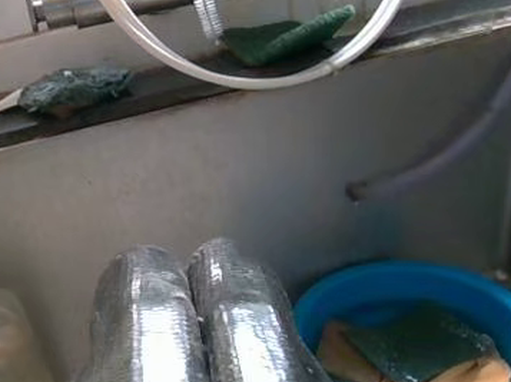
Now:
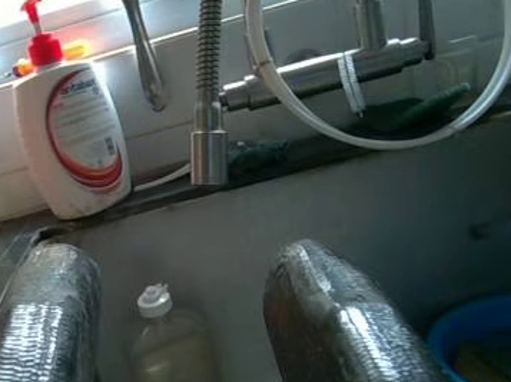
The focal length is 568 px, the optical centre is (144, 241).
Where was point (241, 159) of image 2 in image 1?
[64, 95]
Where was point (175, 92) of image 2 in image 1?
out of view
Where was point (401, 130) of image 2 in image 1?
[269, 64]
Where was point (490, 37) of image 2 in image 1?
out of view
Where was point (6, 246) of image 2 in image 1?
out of view
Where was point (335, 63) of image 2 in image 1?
out of view
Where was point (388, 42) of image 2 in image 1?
out of view
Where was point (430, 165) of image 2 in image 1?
[303, 109]
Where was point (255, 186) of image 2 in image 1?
[84, 132]
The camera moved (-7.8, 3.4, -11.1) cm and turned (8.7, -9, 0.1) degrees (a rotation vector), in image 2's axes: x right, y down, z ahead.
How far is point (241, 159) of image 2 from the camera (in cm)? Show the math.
In image 1: (64, 95)
Lens distortion: small
Without the rotation = (64, 95) rotated by (-8.7, 9, -0.1) degrees = (155, 185)
Disparity in x = 155 - 241 = -86 px
Pixels from centre = 155 - 144 = 11 px
Depth = (focal length · move right - pixels from centre · move ahead) / disparity = (568 · (-7.8) - 11 · (-11.1)) / (-86) = (-4430.4 - (-122.1)) / (-86) = -4308.3 / (-86) = 50.1 cm
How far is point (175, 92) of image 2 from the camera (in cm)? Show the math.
In image 1: out of view, so can't triangulate
Depth by eye ≈ 54.5 cm
